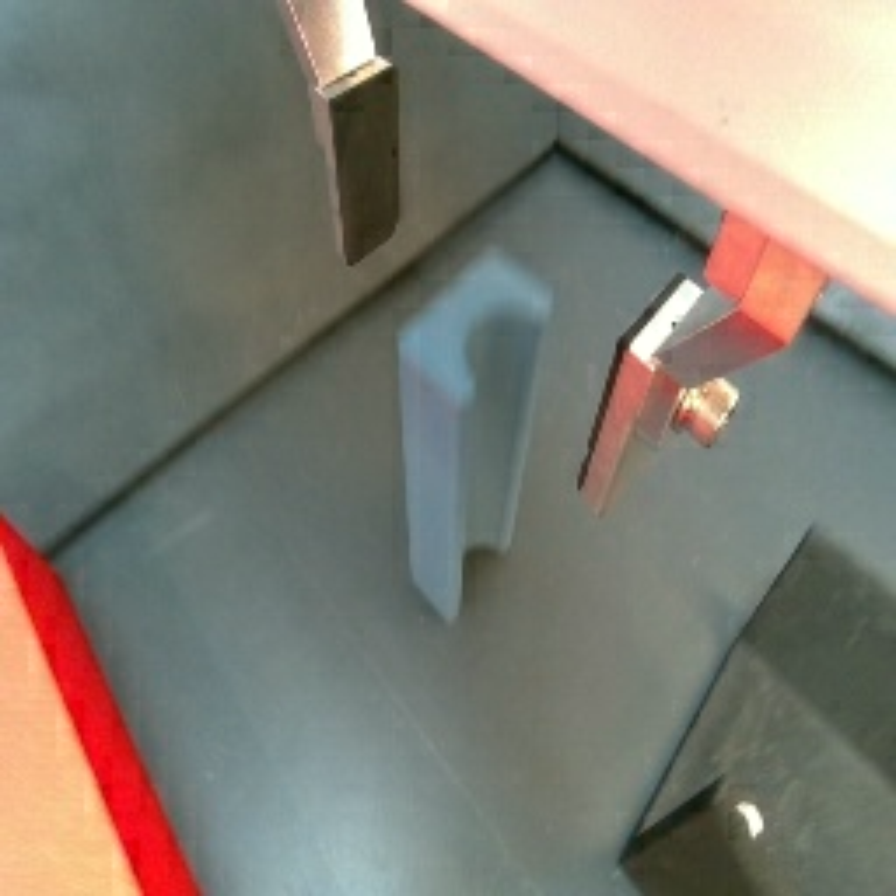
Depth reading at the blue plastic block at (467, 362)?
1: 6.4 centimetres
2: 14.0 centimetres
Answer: 2
